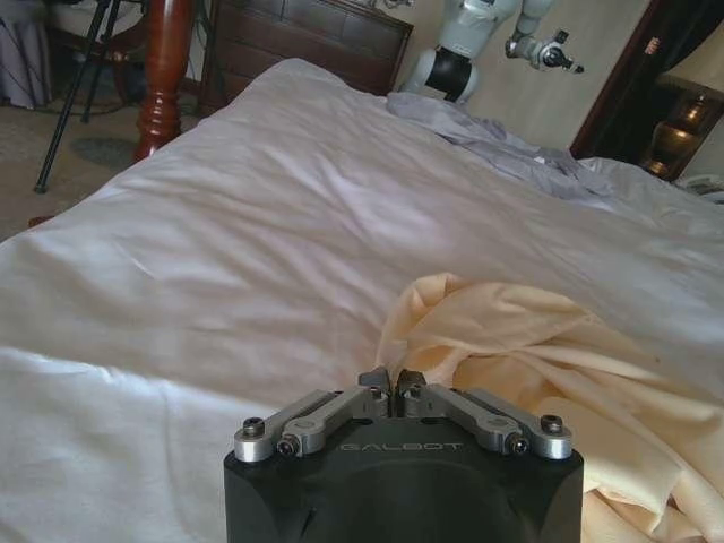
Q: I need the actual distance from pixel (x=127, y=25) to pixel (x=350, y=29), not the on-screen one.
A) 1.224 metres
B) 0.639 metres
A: A
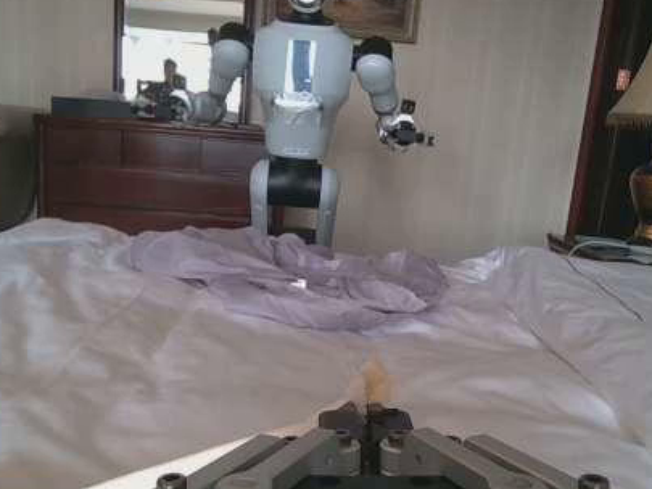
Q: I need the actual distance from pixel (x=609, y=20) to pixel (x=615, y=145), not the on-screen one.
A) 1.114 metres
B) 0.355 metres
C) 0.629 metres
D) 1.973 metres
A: C
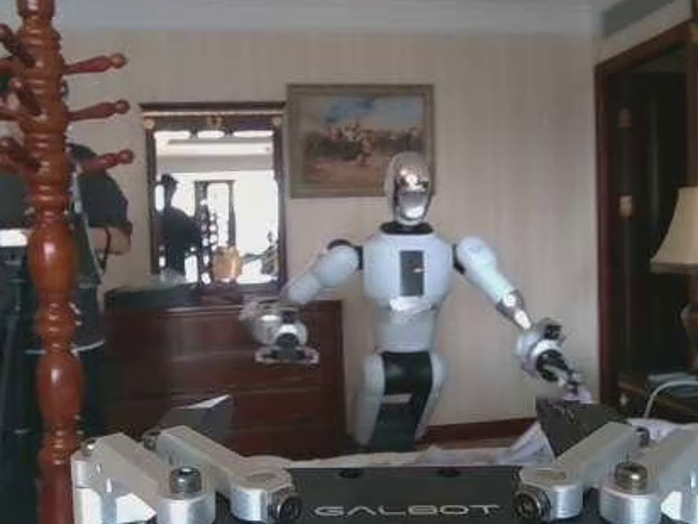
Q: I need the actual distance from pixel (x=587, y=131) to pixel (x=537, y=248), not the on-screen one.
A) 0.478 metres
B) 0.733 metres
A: B
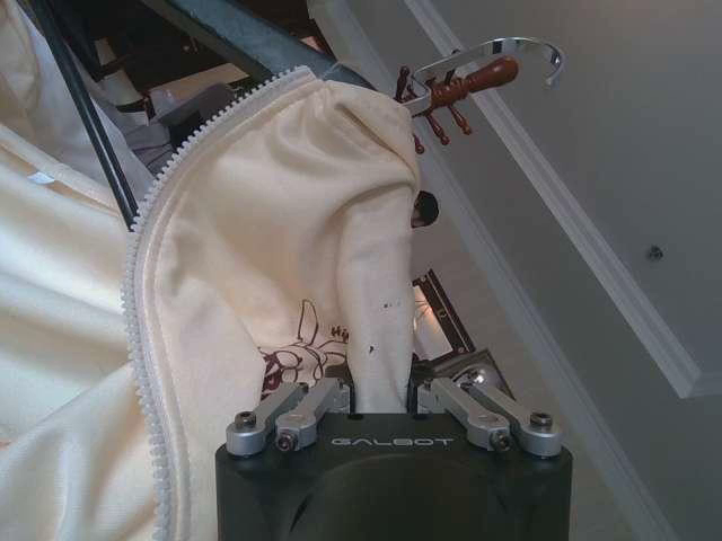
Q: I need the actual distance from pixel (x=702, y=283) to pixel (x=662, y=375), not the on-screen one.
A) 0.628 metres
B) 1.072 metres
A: A
